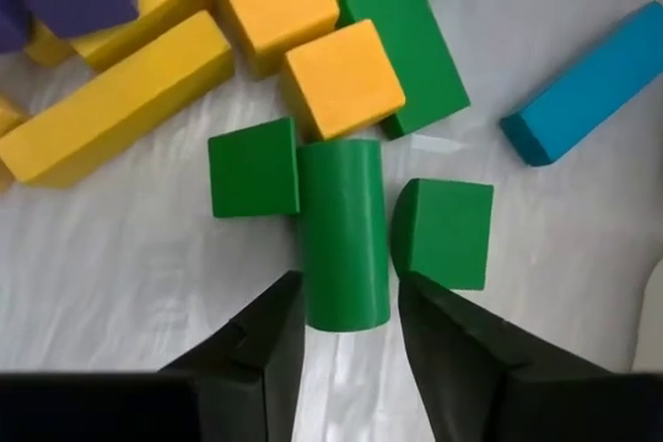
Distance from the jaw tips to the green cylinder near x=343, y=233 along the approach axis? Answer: Roughly 2.0 cm
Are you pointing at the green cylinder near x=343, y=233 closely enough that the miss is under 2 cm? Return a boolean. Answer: True
